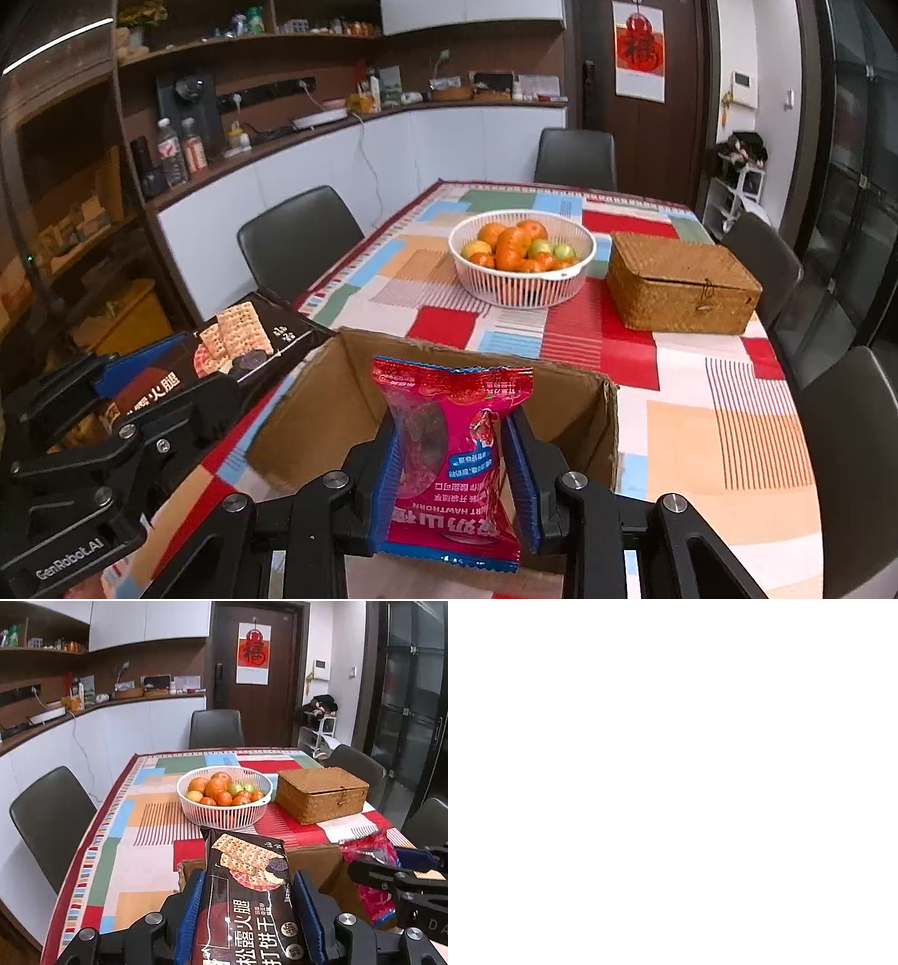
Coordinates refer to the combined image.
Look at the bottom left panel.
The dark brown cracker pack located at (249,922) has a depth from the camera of 8.7 cm.
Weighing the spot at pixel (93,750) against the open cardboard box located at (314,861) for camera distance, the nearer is the open cardboard box located at (314,861).
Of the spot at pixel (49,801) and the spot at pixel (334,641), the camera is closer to the spot at pixel (49,801).
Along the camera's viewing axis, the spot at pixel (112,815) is 61.6 cm out.
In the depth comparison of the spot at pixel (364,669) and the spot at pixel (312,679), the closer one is the spot at pixel (364,669).
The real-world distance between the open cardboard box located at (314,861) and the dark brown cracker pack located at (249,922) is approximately 23.1 cm.
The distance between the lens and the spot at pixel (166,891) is 38.8 cm.
